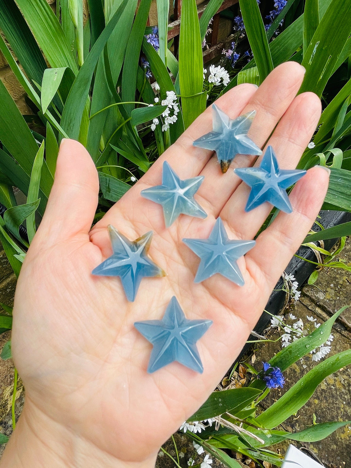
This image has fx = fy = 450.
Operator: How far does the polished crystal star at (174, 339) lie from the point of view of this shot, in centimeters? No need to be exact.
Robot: 17
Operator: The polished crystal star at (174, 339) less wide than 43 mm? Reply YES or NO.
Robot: YES
